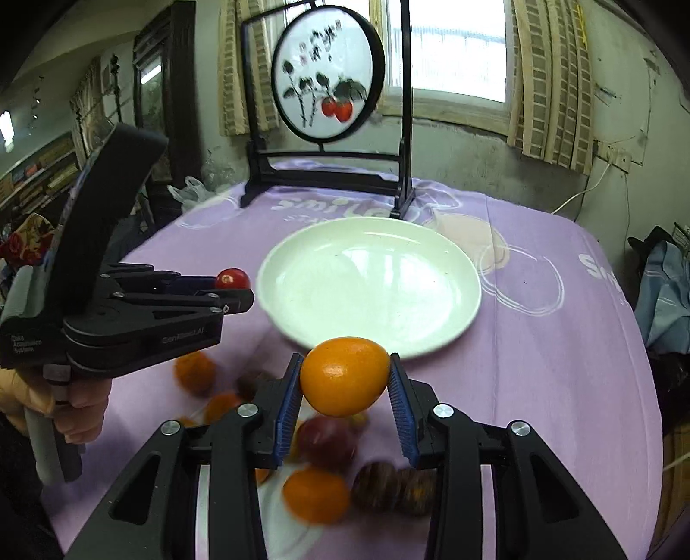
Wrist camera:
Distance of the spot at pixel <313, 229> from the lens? Maybe 379 millimeters.
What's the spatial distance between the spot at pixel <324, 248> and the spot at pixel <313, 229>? roughly 34 millimeters
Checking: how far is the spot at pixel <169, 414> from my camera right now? Looks like 198 millimeters.
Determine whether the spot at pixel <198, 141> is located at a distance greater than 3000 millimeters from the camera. no
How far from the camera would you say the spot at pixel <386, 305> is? Depth: 295 millimeters.
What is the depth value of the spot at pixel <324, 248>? Its depth is about 376 millimeters.
